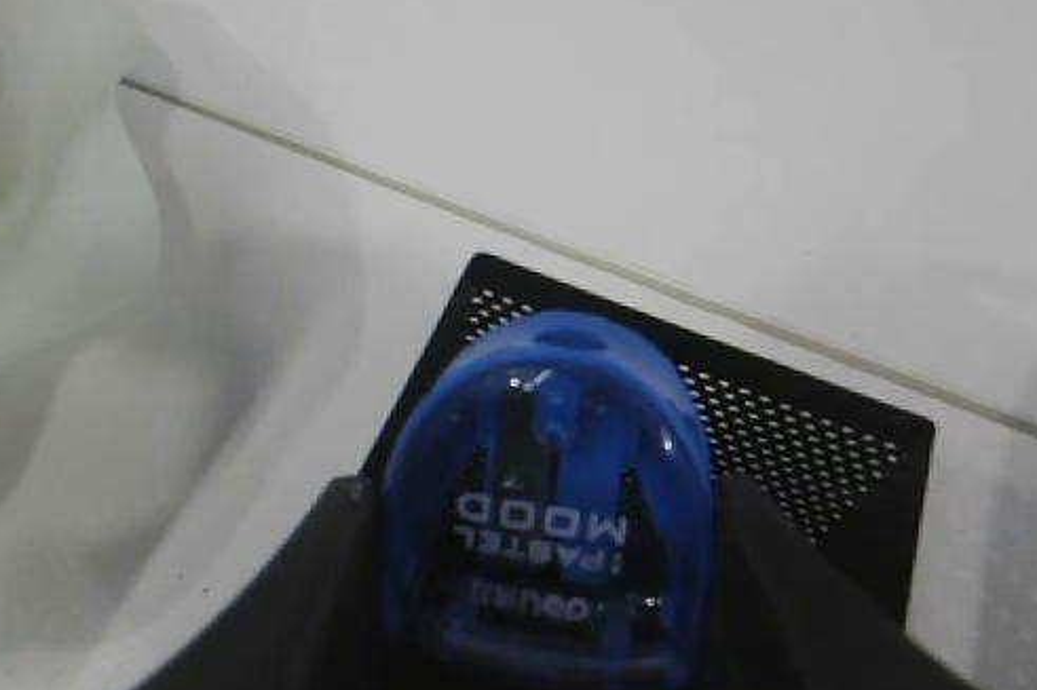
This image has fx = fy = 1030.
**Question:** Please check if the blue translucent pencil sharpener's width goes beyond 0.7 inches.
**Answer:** Yes.

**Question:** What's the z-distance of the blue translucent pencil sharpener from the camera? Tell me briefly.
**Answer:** Roughly 4.2 inches from the viewpoint.

